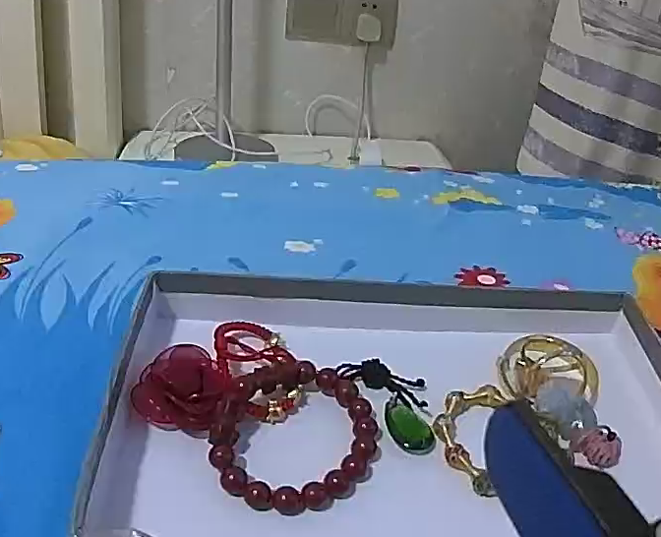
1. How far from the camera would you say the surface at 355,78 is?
About 96.0 cm
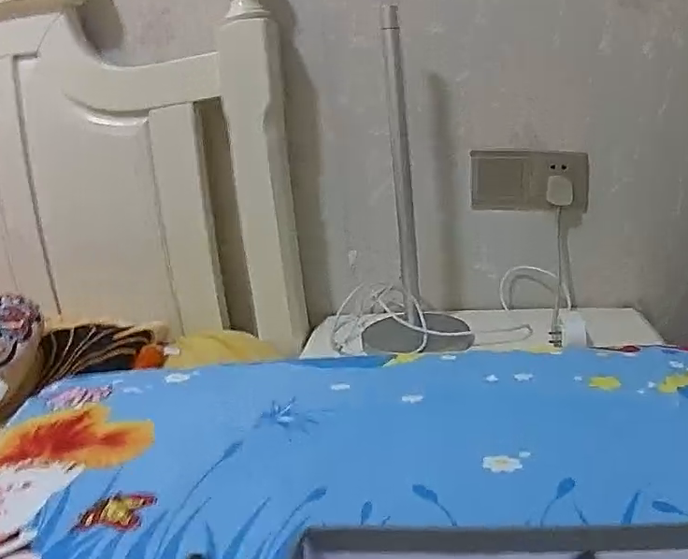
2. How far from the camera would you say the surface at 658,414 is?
About 30.8 cm
